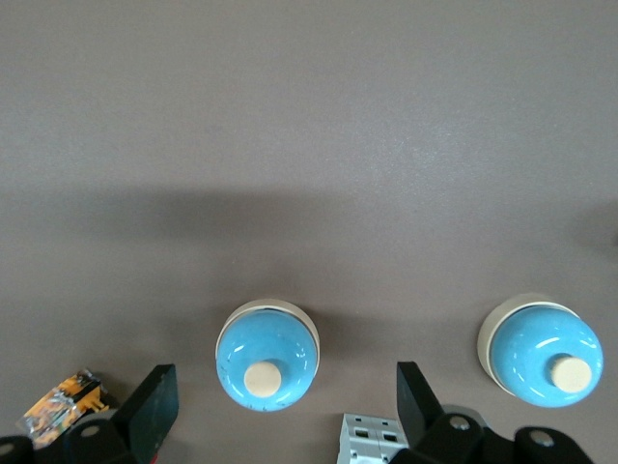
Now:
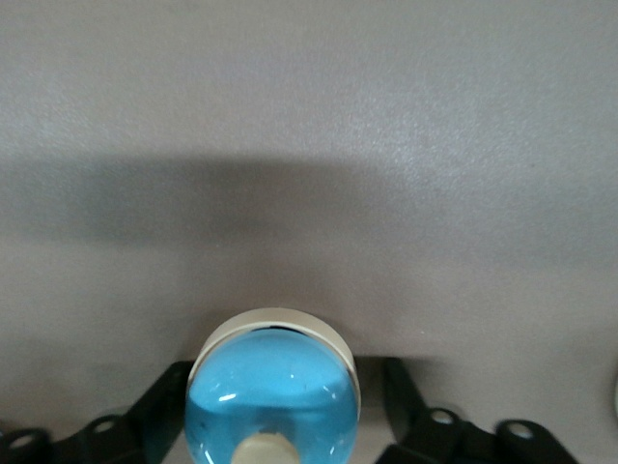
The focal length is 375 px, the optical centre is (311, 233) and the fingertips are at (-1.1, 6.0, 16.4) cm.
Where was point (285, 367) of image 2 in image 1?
[273, 330]
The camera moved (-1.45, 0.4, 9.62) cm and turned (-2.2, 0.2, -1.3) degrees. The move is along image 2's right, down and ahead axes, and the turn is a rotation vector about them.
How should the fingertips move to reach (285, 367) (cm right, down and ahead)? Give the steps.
Same point in image 1: (273, 330)
Lens distortion: small
Without the rotation = (273, 330) rotated by (2.2, -0.2, 1.3) degrees = (270, 314)
Shift in y = 314 - 367 = -53 px
Pixels from centre = 314 - 233 = 81 px
Depth = (focal length × move down - pixels from centre × move ahead) / shift = (375 × 0.4 - 81 × 9.62) / (-53) = (150 - 779.22) / (-53) = -629.22 / (-53) = 11.9 cm
Right of the camera = (x - centre x) × depth / focal length = (285 - 311) × 11.9 / 375 = -0.8 cm
Down from the camera = (y - centre y) × depth / focal length = (367 - 233) × 11.9 / 375 = 4.3 cm
From the fingertips = (right, down, depth) - fingertips = (-0.8, 4.3, 11.9) - (-1.1, 6.0, 16.4) = (0.3, -1.7, -4.5) cm
If I closed now, would that point be between the fingertips? no
